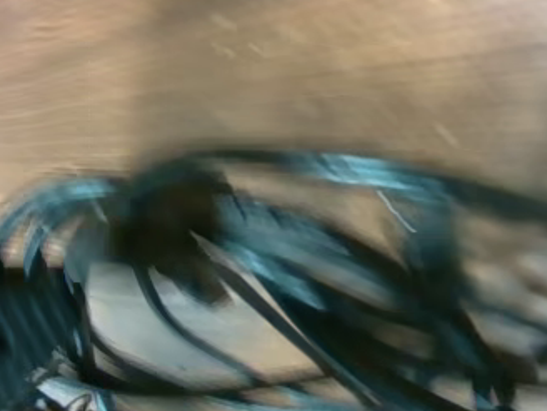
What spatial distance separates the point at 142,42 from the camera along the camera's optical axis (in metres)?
0.255

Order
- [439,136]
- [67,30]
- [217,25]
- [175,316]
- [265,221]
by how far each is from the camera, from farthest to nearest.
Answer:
[175,316] > [67,30] > [265,221] > [217,25] > [439,136]

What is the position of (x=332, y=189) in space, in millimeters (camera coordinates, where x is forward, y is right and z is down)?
(204, 22, -6)

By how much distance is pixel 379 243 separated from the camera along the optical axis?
19.7 centimetres

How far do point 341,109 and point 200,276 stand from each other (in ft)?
0.450

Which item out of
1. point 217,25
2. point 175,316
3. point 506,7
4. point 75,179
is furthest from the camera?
point 75,179

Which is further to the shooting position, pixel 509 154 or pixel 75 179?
pixel 75 179

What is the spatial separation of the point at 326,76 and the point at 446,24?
0.155 ft

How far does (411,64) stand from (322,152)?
4.9cm

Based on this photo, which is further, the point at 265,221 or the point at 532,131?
the point at 265,221

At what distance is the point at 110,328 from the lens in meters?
0.406

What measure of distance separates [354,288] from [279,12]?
10.7 centimetres

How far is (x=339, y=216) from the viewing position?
0.206m

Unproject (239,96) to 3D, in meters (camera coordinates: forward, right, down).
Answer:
(0.222, -0.014, -0.044)

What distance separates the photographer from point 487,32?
146 millimetres

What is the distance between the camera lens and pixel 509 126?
150 millimetres

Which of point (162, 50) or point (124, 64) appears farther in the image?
point (124, 64)

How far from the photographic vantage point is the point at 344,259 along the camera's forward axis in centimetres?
21.2

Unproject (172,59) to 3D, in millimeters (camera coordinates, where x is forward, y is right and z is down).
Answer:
(244, -44, -64)

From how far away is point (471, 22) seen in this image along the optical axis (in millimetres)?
148

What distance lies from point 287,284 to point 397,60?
0.113m

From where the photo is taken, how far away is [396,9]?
16.2cm

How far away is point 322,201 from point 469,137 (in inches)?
2.60
